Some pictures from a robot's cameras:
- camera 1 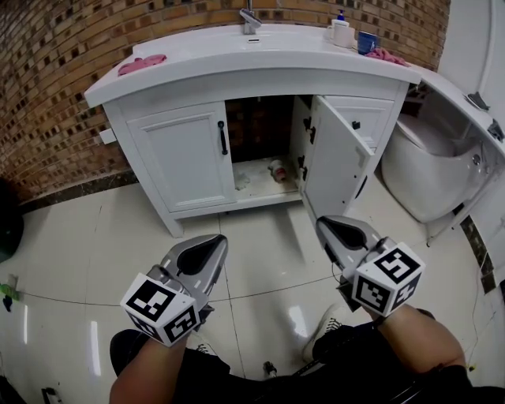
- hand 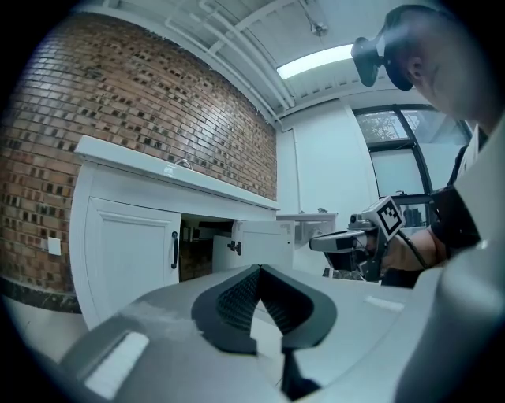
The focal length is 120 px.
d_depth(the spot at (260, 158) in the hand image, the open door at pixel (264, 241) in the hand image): 1.12 metres
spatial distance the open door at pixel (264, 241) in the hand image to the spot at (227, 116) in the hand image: 1.38 metres
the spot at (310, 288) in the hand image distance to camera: 0.06 metres
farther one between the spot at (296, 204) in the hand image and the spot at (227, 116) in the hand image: the spot at (296, 204) in the hand image
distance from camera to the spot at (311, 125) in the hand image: 1.64 metres
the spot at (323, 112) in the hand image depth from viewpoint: 1.53 metres
